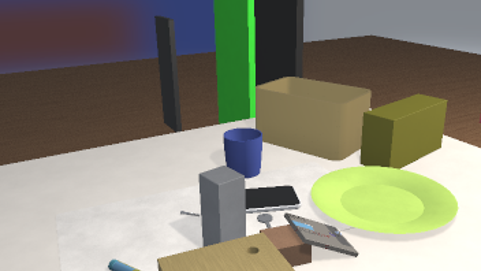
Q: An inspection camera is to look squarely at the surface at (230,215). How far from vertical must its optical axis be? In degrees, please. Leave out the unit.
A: 90
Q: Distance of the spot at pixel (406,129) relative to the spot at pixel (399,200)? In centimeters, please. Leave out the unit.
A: 17.0
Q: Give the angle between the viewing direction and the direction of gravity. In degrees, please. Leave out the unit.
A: 70
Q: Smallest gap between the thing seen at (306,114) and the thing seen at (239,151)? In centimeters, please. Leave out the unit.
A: 11.4
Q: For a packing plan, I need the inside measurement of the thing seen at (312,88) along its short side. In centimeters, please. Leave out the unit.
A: 13.1
